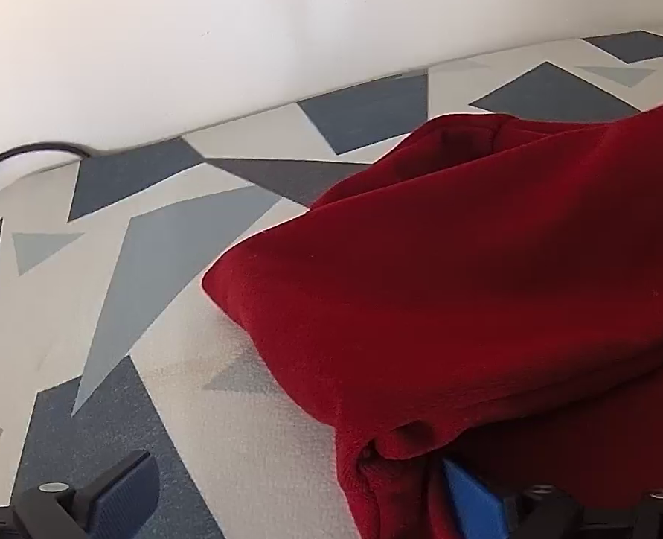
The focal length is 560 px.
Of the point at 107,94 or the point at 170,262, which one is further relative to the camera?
the point at 107,94

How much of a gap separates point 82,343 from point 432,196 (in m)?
0.18

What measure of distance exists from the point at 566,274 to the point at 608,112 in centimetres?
21.3

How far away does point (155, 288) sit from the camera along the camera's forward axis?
10.92 inches

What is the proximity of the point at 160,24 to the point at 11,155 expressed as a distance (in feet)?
0.53

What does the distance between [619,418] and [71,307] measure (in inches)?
10.74

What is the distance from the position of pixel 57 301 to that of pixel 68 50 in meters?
0.21

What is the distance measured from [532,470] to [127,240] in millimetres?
264

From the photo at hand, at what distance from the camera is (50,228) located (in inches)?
14.19

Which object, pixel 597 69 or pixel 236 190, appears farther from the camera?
pixel 597 69

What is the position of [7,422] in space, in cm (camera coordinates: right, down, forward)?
(-15.7, 7.1, 23.0)

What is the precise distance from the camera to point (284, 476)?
0.577 ft

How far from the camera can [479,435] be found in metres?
0.16

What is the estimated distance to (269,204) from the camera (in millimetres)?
312

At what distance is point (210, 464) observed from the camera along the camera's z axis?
186 millimetres

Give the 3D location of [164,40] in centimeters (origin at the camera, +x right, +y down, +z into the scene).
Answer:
(-12.3, -17.8, 38.7)

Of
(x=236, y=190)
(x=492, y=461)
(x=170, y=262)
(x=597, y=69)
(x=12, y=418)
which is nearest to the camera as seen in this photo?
(x=492, y=461)

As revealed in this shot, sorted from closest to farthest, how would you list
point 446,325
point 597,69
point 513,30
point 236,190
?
point 446,325
point 236,190
point 597,69
point 513,30

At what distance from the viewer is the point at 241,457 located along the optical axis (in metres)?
0.19

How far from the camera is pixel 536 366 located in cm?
14.9

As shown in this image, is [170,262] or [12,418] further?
[170,262]

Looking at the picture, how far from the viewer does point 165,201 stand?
1.144ft

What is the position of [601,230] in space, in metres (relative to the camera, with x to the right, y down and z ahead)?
(0.096, -0.016, 0.181)
